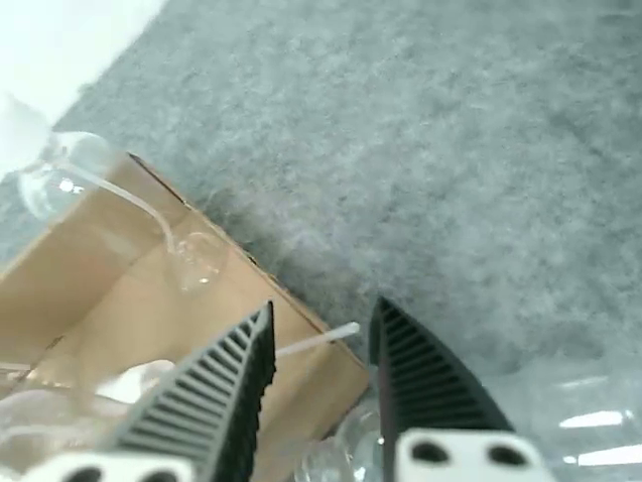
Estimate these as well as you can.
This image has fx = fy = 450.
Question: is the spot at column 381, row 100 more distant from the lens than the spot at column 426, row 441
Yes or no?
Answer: Yes

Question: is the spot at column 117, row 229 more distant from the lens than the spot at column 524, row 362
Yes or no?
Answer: Yes

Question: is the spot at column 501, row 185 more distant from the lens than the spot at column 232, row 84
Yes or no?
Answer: No

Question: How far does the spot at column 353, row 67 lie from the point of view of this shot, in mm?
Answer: Approximately 237 millimeters

